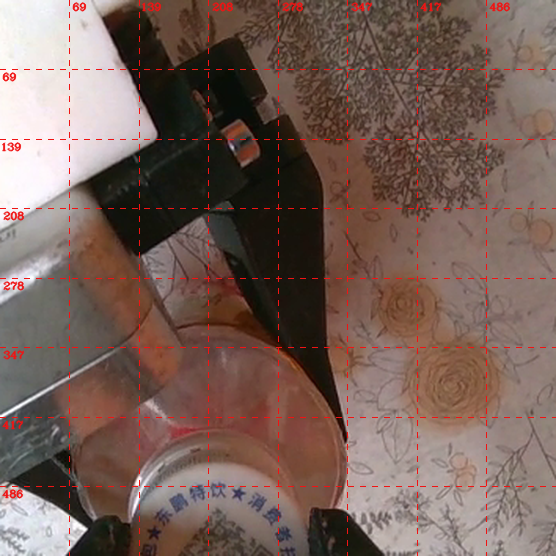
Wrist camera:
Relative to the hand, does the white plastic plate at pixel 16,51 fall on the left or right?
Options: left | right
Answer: left
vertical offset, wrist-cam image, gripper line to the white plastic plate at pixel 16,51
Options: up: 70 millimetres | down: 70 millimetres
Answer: up: 70 millimetres
